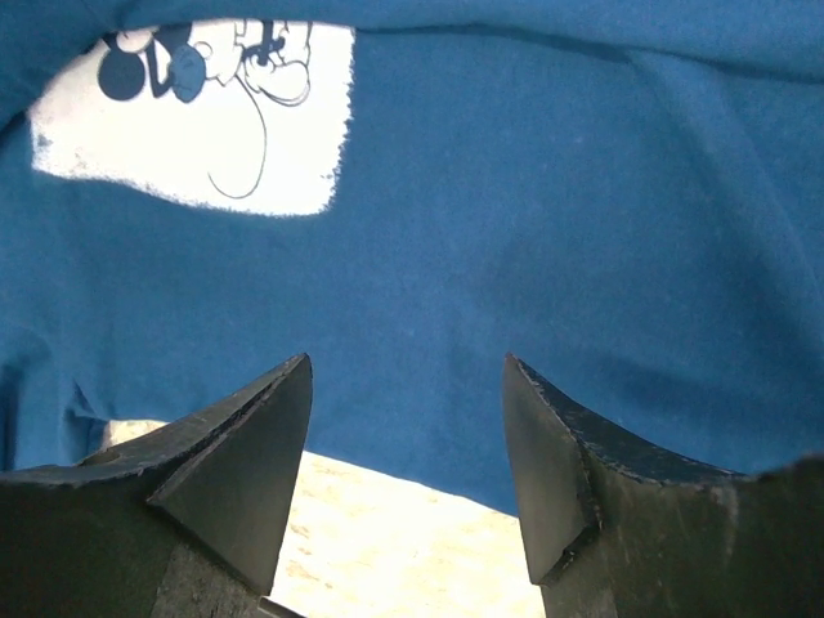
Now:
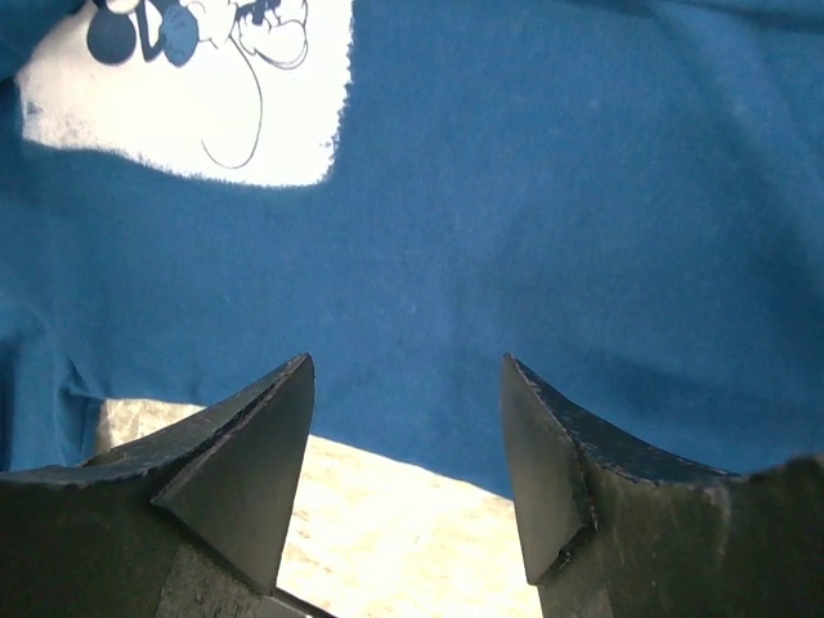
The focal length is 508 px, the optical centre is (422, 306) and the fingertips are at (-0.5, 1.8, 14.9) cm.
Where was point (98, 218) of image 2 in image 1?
[105, 244]
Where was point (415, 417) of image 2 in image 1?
[413, 435]
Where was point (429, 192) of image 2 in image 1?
[426, 222]
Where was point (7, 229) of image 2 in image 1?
[14, 255]
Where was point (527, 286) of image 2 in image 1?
[519, 310]
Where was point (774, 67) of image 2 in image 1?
[741, 111]
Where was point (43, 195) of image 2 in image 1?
[50, 221]
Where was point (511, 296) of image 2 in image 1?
[504, 319]
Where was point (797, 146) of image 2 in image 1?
[764, 182]
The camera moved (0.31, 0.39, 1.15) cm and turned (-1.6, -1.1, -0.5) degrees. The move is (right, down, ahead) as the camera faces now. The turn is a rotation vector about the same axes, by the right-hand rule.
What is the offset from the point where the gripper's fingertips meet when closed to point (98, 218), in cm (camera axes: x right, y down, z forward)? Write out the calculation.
Match in image 1: (105, 244)
Lens distortion: small
Corrected for the turn = (105, 244) rotated by (1.6, 1.1, 0.5) degrees = (118, 228)
Parallax in x = 118 - 98 = 20 px
Pixels from centre = 118 - 422 = -304 px
Depth = (focal length × move right - pixels from centre × move ahead) / parallax = (508 × 0.31 - (-304) × 1.15) / 20 = (157.48 - (-349.6)) / 20 = 507.08 / 20 = 25.4 cm
Right of the camera ≈ -16.4 cm
Down from the camera ≈ -4.5 cm
From the fingertips = (right, down, depth) - fingertips = (-16.4, -4.5, 25.4) - (-0.5, 1.8, 14.9) = (-15.9, -6.3, 10.5) cm
Between the fingers? no
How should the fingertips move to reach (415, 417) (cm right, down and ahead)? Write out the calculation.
Match in image 1: (413, 435)
Lens distortion: small
Corrected for the turn = (413, 435) rotated by (1.6, 1.1, 0.5) degrees = (422, 420)
Parallax in x = 422 - 415 = 7 px, too small to triangulate
Depth by eye ≈ 23.0 cm
Right of the camera = (x - centre x) × depth / focal length = (415 - 422) × 23.0 / 508 = -0.3 cm
Down from the camera = (y - centre y) × depth / focal length = (417 - 306) × 23.0 / 508 = 5.0 cm
From the fingertips = (right, down, depth) - fingertips = (-0.3, 5.0, 23.0) - (-0.5, 1.8, 14.9) = (0.2, 3.2, 8.1) cm
Between the fingers? no
